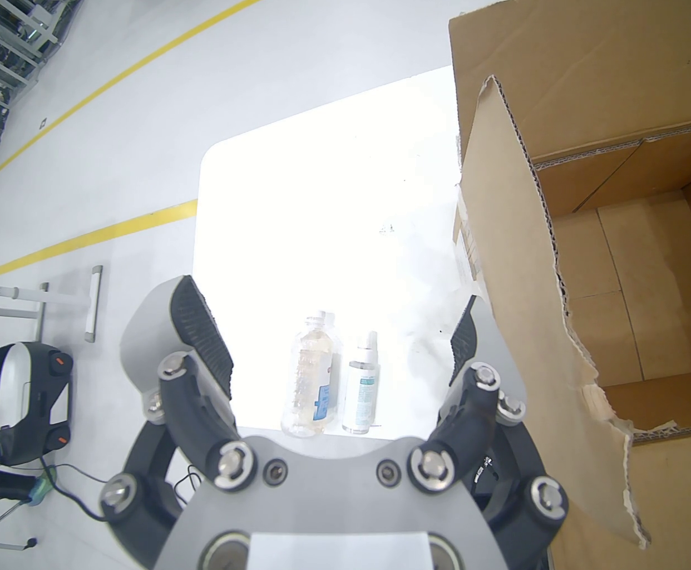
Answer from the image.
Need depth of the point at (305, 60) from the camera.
124.0 cm

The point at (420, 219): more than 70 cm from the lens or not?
no

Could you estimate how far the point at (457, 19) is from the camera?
17.1 cm

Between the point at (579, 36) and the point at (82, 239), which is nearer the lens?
the point at (579, 36)

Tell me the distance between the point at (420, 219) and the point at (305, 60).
134.7 cm

